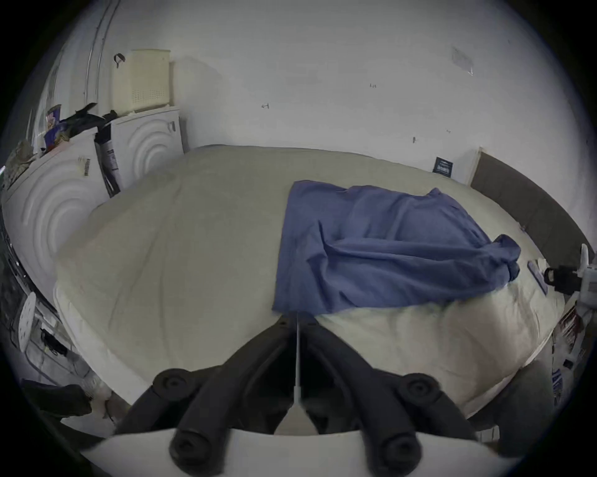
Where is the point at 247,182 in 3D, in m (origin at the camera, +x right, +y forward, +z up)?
(-0.147, 0.475, 0.163)

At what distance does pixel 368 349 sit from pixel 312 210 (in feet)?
0.909

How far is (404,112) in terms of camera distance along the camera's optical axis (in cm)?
79.0

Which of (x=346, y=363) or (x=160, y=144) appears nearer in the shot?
(x=346, y=363)

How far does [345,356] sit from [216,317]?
17.6 centimetres

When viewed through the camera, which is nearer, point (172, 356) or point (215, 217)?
point (172, 356)

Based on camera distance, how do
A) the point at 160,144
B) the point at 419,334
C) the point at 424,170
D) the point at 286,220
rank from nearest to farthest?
the point at 419,334, the point at 286,220, the point at 160,144, the point at 424,170

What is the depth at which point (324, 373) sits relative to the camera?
63 mm

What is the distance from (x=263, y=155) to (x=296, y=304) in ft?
2.397

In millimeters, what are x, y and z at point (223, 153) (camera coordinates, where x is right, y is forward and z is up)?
(-380, 776, 433)

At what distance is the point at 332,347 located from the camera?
0.237 ft

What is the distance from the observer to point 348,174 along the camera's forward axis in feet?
1.957

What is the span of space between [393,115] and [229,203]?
3.630 feet

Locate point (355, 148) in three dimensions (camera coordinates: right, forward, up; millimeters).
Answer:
(359, 994, 581)

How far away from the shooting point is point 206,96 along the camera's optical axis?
2.733ft

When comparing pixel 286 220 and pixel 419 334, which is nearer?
pixel 419 334

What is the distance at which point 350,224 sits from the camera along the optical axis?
33.4cm

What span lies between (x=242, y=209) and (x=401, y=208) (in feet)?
1.216

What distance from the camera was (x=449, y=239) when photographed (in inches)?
12.88

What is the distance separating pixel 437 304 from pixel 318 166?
0.595 m

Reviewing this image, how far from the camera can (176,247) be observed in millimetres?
269

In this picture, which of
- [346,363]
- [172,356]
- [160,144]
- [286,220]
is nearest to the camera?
[346,363]

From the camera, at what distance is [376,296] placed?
0.213 m
